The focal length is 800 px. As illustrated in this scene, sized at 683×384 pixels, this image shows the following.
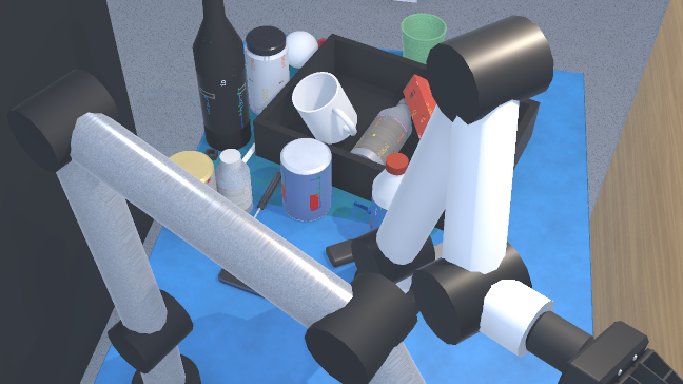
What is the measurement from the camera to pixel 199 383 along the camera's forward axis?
39.23 inches

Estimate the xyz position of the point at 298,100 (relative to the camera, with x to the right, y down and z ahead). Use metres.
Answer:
(-0.069, -0.147, 1.293)

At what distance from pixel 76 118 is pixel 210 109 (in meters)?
0.57

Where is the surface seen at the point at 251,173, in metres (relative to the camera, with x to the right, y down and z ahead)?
(-0.144, -0.029, 1.279)

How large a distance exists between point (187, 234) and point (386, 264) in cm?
39.0

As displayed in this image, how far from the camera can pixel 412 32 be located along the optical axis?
1.45 metres

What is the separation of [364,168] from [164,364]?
1.410ft

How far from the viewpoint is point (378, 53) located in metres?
1.37

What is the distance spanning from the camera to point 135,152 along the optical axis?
0.68 m

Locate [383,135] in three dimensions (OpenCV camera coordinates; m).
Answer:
(0.065, -0.088, 1.251)

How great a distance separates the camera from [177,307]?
899 millimetres

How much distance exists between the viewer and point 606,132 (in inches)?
89.12

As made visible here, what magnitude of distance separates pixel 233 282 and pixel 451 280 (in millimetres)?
486

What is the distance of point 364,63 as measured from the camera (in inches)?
55.19

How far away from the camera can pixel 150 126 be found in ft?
7.39

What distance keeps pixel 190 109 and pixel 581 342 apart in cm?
177.9

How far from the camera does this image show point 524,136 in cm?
126.5

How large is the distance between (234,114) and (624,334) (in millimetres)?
736
